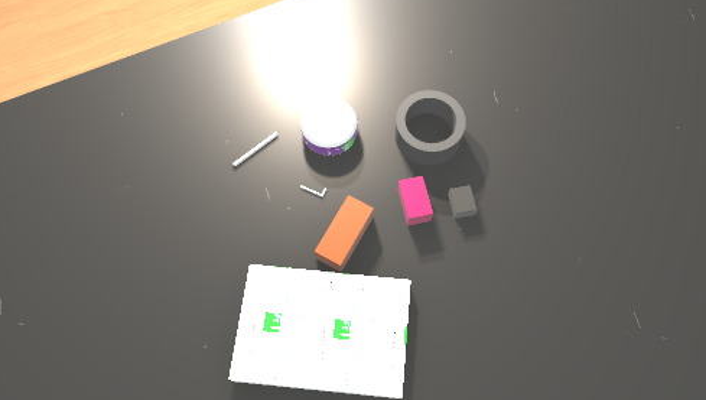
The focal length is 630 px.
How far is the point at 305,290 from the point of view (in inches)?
33.97

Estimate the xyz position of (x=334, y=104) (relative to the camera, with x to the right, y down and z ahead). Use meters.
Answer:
(-0.028, -0.144, 0.950)

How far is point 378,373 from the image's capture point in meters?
0.82

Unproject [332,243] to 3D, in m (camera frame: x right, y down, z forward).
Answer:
(-0.027, 0.059, 0.871)

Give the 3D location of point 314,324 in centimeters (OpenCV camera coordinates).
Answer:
(-5.1, 16.3, 84.7)

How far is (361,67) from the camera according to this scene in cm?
101.4

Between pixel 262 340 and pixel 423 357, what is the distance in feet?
0.70

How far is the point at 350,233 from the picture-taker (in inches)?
34.50

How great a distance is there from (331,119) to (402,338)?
333 mm

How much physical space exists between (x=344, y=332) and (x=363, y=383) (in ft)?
0.22

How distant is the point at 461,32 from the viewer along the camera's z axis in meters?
1.04

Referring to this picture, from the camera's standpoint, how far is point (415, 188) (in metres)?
0.90

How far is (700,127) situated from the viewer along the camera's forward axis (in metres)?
0.97

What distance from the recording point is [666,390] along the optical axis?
2.721ft

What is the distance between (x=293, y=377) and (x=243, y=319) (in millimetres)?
101

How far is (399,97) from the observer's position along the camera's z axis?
99.3 cm
